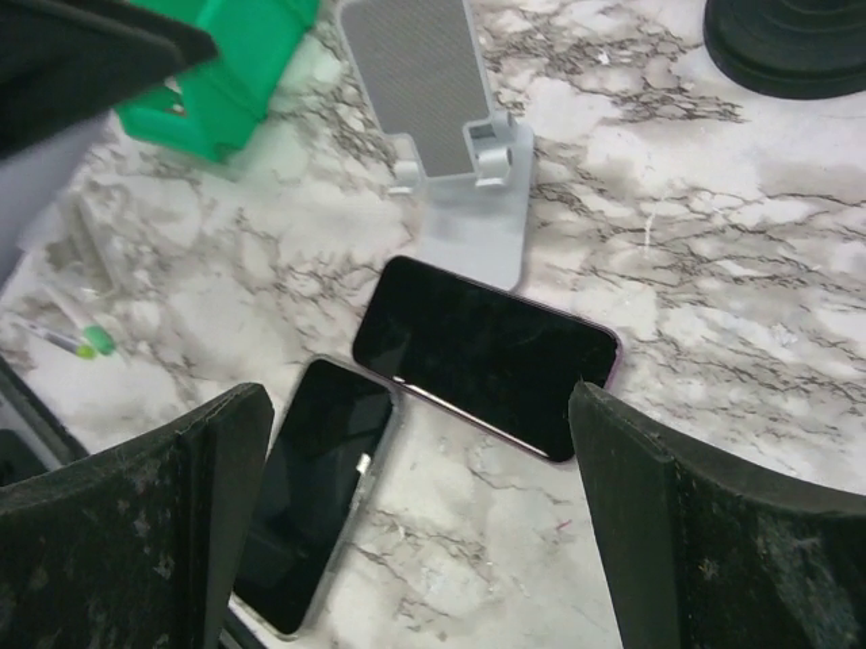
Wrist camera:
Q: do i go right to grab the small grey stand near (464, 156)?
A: yes
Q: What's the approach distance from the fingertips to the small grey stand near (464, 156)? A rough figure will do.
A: Close to 16 centimeters.
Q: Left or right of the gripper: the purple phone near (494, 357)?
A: Right, I think.
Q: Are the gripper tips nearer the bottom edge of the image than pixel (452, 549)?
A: No.
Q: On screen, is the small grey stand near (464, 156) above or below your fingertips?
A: In the image, the small grey stand near (464, 156) is above the fingertips.
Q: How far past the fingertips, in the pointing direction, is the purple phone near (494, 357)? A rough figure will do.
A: Around 9 centimeters forward.
